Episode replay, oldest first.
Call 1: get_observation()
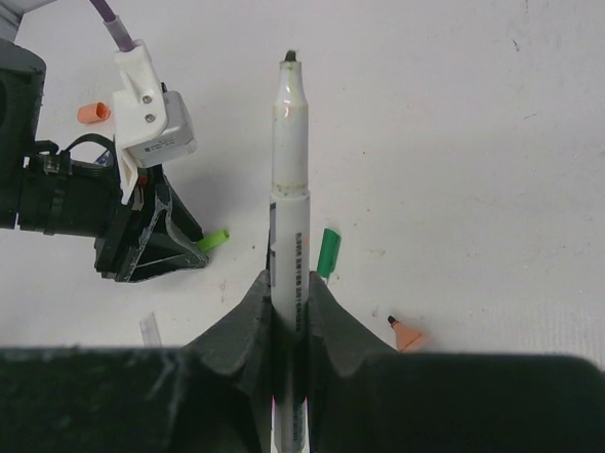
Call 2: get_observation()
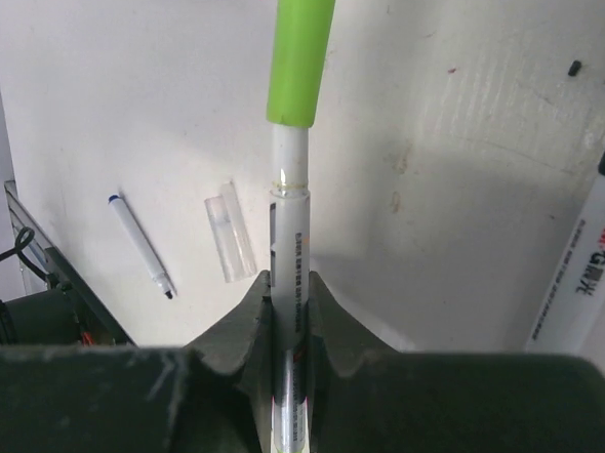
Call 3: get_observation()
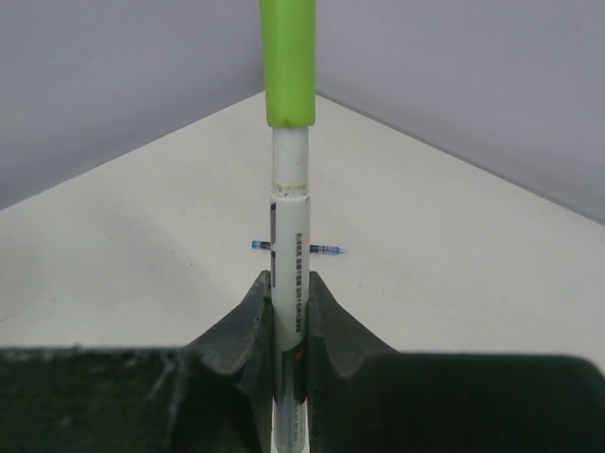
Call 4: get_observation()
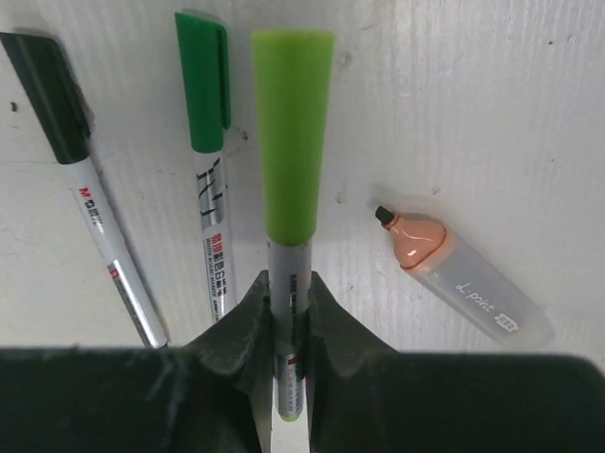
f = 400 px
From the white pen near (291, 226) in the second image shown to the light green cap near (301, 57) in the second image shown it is 4 cm.
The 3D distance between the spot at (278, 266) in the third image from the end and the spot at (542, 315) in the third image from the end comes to 6 cm.
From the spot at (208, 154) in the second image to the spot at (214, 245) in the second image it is 5 cm.
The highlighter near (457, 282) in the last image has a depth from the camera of 16 cm.
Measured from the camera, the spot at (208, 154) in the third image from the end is 19 cm away.
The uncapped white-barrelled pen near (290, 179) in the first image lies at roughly 9 cm from the camera.
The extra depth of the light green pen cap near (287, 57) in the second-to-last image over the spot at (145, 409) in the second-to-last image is 5 cm.
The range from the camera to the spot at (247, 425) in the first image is 6 cm.
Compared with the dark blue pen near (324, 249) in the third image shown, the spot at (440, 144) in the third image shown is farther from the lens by 18 cm.
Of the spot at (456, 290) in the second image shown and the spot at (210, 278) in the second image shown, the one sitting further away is the spot at (210, 278) in the second image shown.
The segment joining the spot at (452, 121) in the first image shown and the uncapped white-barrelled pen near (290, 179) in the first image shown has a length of 29 cm.
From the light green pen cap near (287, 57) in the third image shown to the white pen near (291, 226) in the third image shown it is 4 cm.
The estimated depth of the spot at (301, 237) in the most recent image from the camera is 8 cm.
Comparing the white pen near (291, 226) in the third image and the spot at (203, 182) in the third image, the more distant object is the spot at (203, 182) in the third image.
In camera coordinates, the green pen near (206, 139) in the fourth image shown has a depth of 13 cm.
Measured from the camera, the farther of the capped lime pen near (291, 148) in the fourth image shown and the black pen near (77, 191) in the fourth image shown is the black pen.
